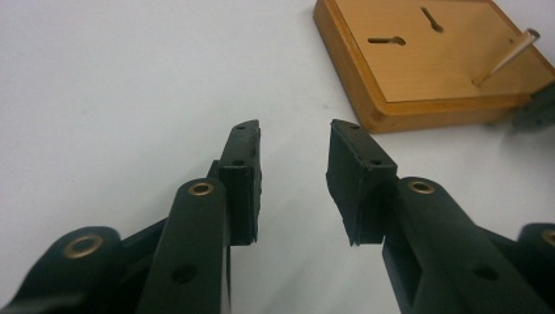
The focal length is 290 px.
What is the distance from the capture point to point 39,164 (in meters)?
0.131

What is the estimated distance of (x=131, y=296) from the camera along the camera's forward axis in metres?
0.062

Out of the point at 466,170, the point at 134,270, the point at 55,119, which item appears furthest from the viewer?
the point at 466,170

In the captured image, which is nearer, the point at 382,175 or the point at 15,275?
the point at 382,175

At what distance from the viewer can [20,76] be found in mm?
152

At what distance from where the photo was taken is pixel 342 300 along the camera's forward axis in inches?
5.06

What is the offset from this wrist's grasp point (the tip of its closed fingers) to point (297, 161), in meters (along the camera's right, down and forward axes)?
(0.007, 0.007, 0.053)

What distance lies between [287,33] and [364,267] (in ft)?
0.560

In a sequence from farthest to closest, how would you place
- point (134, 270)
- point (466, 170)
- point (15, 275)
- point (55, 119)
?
1. point (466, 170)
2. point (55, 119)
3. point (15, 275)
4. point (134, 270)

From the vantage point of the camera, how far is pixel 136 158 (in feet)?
0.467

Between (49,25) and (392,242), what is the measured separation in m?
0.224

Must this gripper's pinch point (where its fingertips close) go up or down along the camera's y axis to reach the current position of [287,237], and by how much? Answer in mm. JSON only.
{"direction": "down", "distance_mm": 44}

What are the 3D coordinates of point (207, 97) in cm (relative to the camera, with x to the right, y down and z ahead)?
(-4.2, -3.6, 17.0)

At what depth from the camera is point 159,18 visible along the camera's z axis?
0.196 m

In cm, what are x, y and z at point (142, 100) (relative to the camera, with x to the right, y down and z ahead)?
(-7.7, -3.2, 16.0)

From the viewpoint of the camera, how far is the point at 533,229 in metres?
0.063

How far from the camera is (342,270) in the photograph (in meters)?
0.135

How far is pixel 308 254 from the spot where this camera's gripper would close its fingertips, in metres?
0.059

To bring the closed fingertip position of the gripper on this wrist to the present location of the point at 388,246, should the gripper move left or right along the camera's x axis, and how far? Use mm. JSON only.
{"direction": "right", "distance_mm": 26}

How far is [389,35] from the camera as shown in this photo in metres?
0.204

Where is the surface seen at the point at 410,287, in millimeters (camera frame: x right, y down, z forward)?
(31, 31, 66)

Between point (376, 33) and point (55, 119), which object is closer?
point (55, 119)

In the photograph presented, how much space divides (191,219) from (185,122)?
4.07 inches

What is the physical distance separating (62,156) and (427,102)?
0.205 metres

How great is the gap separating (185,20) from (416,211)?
200mm

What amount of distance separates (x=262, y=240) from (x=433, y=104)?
0.443 feet
